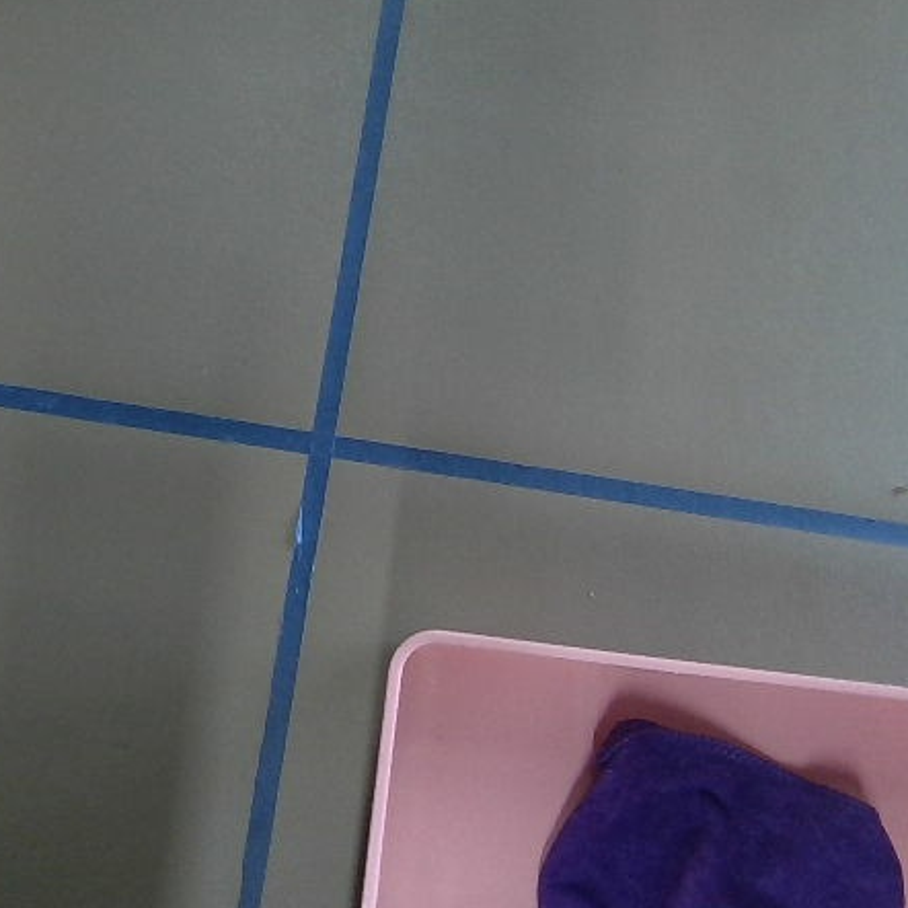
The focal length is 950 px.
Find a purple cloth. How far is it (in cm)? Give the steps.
Pixel: (701, 849)
Edge pixels: (557, 839), (888, 839)
Apparent size = 888 - 557 = 331 px
True size ≈ 13.6 cm
Depth = focal length · true size / apparent size = 950 · 13.6 / 331 = 39.0 cm
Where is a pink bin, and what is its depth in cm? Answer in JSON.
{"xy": [496, 722], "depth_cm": 40.6}
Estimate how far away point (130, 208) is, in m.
0.42
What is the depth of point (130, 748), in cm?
39.9
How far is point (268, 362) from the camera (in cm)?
41.9
